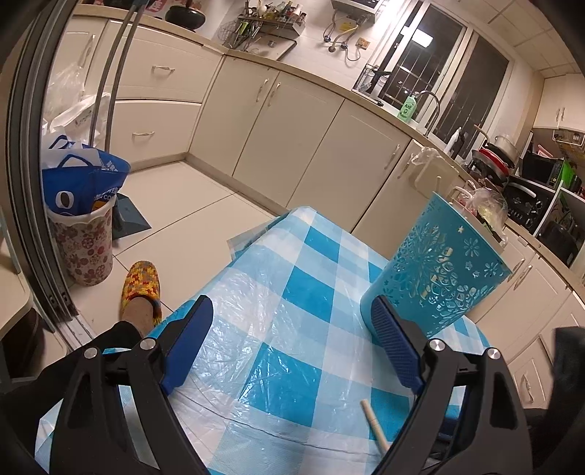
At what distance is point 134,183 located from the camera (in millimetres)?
903

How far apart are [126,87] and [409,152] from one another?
4.221 feet

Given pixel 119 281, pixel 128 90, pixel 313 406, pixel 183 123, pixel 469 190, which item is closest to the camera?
pixel 313 406

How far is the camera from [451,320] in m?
0.177

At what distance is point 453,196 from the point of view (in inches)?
32.85

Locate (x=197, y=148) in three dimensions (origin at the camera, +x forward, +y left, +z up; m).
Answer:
(1.240, 0.584, 0.557)

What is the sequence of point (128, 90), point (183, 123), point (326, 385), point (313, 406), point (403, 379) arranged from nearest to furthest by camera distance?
point (403, 379) → point (313, 406) → point (326, 385) → point (128, 90) → point (183, 123)

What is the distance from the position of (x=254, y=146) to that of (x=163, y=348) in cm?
120.7

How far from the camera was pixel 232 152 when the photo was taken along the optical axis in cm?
119.0

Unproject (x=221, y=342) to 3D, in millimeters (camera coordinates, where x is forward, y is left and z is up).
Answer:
(144, 51, -76)

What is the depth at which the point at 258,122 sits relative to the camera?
1.075 meters

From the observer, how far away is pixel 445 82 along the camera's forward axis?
3.650ft

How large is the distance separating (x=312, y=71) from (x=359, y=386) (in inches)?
69.27

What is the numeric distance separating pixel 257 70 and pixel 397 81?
106.9cm

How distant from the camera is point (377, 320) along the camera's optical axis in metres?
0.108

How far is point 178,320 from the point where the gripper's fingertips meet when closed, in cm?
6.7

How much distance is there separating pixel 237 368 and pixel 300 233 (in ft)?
0.719

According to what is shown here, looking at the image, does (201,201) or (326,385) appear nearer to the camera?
(326,385)

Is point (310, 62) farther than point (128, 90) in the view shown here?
Yes

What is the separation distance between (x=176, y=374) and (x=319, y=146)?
111.4 centimetres

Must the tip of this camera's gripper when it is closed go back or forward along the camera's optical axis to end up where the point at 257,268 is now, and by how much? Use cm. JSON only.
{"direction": "forward", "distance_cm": 9.8}

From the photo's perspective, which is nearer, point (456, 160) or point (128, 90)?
point (128, 90)

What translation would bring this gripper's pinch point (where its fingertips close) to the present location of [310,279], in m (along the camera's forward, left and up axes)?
(0.124, -0.023, -0.013)

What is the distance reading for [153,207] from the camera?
0.853 m

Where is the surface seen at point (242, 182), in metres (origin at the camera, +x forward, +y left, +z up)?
(1.252, 0.277, 0.319)

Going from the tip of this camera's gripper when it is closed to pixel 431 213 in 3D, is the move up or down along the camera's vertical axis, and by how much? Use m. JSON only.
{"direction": "up", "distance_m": 0.058}

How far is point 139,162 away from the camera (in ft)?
3.056
